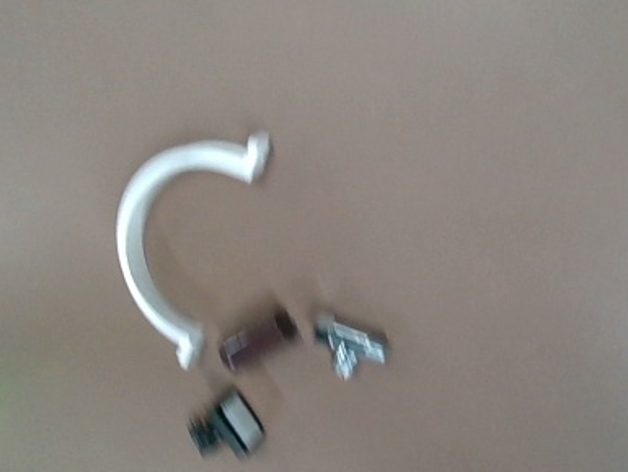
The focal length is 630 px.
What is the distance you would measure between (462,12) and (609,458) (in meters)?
0.354

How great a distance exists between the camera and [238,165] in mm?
486

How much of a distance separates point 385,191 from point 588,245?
0.153 meters

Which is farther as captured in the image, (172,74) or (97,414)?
(97,414)

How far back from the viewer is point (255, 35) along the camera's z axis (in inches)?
18.88

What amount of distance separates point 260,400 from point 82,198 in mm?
228

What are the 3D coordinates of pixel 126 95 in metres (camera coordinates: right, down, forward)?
(-0.146, -0.109, 0.521)

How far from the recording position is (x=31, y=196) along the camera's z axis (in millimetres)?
570

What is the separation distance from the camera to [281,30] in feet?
1.551

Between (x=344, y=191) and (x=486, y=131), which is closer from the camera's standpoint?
(x=486, y=131)

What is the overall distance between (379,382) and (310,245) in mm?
126

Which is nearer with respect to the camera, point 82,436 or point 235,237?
point 235,237

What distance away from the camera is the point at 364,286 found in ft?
1.630

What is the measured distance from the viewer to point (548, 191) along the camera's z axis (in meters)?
0.440

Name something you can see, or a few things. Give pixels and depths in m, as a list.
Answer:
- white curved clip [132,232]: 0.530 m

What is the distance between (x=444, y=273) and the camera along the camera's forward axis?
475 mm

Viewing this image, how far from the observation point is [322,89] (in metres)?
0.473

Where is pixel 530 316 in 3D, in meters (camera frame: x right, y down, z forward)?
(0.164, 0.060, 0.462)
